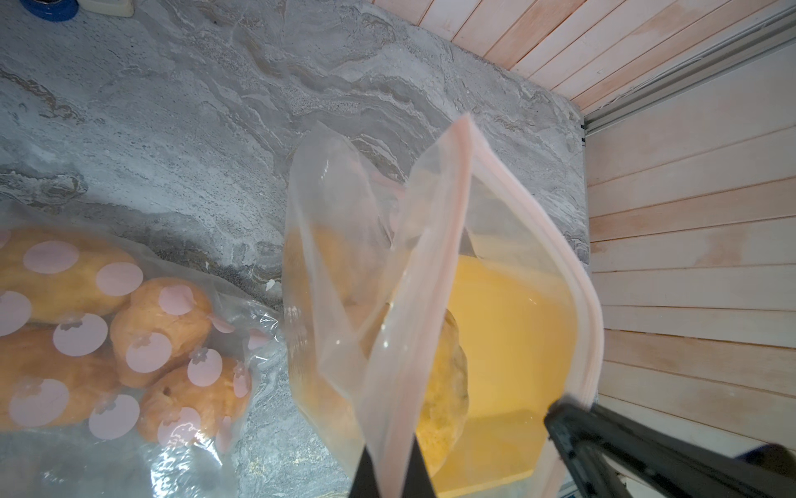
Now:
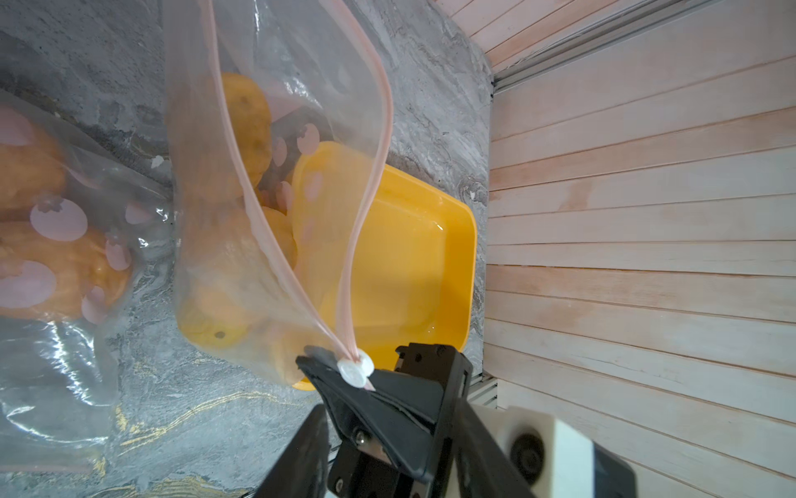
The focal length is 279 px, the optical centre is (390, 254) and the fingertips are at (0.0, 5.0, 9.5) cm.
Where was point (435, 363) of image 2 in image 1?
out of view
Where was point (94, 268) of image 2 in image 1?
[225, 401]
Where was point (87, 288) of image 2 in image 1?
[220, 420]
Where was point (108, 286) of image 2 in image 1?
[234, 412]
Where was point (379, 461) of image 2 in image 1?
out of view
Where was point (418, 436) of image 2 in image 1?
out of view
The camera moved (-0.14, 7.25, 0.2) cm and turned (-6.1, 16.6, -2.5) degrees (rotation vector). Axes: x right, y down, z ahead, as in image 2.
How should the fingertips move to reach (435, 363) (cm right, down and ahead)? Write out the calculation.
Same point in image 1: out of view, so can't triangulate
Depth by eye ≈ 18.6 cm
Right of the camera ≈ 3.0 cm
Down from the camera ≈ 6.8 cm
From the fingertips = (right, down, depth) - fingertips = (3.0, 6.8, 18.6) - (0.0, 5.0, 9.5) = (3.0, 1.8, 9.1) cm
If I closed now, would that point be between the fingertips? no
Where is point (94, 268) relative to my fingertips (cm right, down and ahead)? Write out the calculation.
Same point in image 1: (225, 401)
Lens distortion: small, but non-square pixels can throw off triangulation
Depth by eye ≈ 18.2 cm
Right of the camera = (x - centre x) * depth / focal length = (94 - 390) * 18.2 / 279 = -19.3 cm
Down from the camera = (y - centre y) * depth / focal length = (268 - 254) * 18.2 / 279 = 0.9 cm
From the fingertips = (right, down, depth) - fingertips = (-19.3, 0.9, 18.2) - (0.0, 5.0, 9.5) = (-19.3, -4.1, 8.7) cm
If I closed now, would that point be between the fingertips? no
